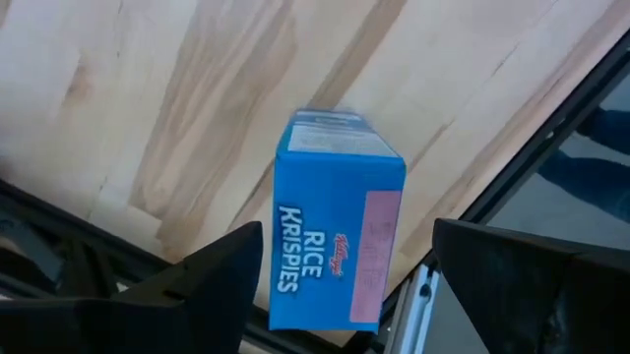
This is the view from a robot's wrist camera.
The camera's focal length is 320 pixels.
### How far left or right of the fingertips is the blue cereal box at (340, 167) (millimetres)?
3 millimeters to the left

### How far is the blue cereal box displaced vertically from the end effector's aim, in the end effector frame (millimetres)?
26 millimeters up

